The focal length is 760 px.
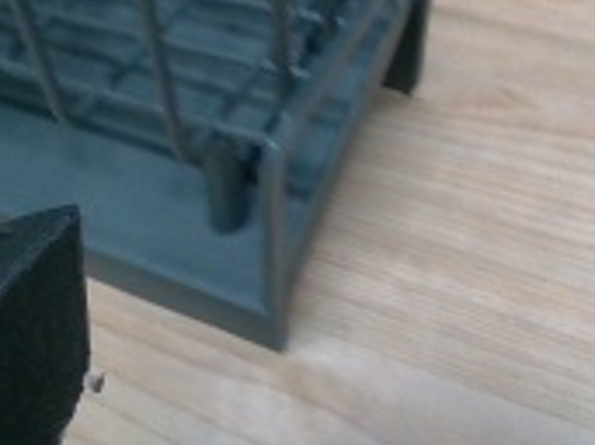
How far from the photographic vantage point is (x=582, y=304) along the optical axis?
0.173 m

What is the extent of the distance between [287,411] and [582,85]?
0.133 m

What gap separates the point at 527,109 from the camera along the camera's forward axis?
0.215m

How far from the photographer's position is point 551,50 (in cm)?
23.1

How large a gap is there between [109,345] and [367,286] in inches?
2.39

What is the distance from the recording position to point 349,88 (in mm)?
176

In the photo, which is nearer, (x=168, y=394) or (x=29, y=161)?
(x=168, y=394)

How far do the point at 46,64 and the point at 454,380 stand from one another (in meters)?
0.105

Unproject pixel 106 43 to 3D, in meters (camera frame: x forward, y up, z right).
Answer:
(0.195, 0.046, -0.049)

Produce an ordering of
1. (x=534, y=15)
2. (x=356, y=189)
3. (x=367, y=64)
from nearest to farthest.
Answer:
(x=367, y=64) < (x=356, y=189) < (x=534, y=15)

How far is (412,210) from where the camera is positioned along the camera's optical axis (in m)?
0.193

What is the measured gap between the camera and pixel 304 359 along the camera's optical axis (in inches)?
6.58

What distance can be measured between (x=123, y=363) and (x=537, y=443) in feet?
0.294

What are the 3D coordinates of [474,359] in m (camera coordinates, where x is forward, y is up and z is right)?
(0.165, -0.030, 0.039)

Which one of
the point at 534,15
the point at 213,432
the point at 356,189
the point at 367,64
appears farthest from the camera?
the point at 534,15

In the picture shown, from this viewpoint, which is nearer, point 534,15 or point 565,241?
point 565,241

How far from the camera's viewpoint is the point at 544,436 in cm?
15.4

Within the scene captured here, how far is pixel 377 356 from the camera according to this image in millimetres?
167

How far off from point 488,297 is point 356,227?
0.120ft

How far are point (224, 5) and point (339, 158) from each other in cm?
6.3

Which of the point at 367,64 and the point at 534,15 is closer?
the point at 367,64

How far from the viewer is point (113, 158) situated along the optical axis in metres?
0.182

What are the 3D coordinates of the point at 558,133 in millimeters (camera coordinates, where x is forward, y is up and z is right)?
(208, 25, 72)
